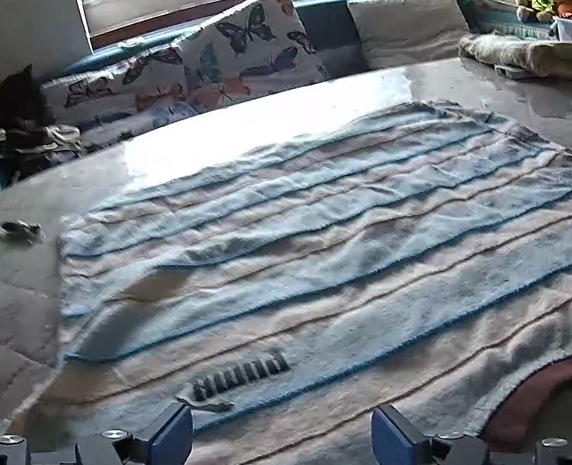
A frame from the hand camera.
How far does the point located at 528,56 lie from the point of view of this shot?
Maybe 56.0 cm.
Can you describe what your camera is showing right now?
I see a striped blue and beige cloth spread over a light surface, with a small dark ridged object on it, butterfly-patterned cushions behind, and parts of a gripper at the bottom edge.
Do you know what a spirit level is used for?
A spirit level is used to check whether a surface is perfectly horizontal or vertical.
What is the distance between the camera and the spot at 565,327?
Estimated at 18.9 cm.
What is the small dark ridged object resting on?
It is resting on the striped cloth.
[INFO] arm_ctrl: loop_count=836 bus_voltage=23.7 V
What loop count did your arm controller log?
The logged loop count is 836.
